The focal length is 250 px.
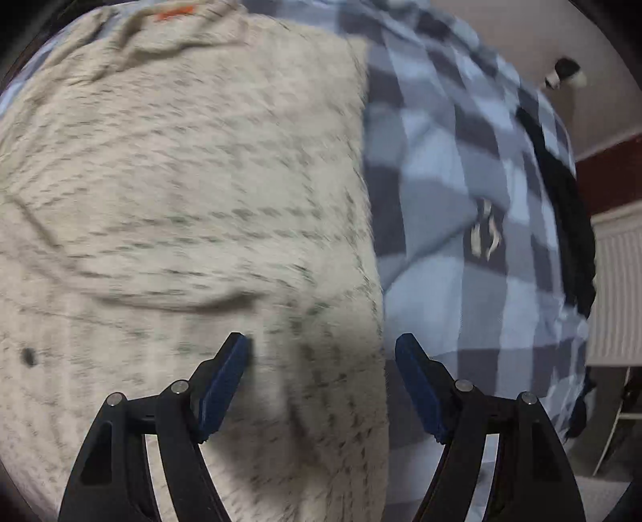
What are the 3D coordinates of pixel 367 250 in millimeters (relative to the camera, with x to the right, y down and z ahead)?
(31, -16, 163)

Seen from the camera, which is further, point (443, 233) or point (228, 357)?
point (443, 233)

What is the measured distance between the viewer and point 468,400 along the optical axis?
0.07m

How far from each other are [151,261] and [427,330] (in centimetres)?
20.3

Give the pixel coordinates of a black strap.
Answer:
(562, 201)

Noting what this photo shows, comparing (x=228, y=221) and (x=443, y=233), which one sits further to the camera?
(x=443, y=233)

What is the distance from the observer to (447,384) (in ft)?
0.27

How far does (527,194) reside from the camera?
9.93 inches

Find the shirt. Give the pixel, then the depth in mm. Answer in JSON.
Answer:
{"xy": [181, 201], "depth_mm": 130}

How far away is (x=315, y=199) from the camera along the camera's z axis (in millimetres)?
153

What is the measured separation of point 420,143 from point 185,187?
0.21 m

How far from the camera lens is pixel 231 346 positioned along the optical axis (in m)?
0.11

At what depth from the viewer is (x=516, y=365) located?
22.9 centimetres

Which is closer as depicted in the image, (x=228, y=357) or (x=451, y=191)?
(x=228, y=357)

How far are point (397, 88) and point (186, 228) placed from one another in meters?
0.26

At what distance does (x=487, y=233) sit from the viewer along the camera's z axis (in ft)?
0.72

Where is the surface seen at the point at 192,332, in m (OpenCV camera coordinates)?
(-0.073, 0.033, 0.124)

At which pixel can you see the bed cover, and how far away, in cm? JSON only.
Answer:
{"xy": [462, 181], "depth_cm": 21.4}

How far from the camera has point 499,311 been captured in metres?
0.22

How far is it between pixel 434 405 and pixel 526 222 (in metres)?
0.32
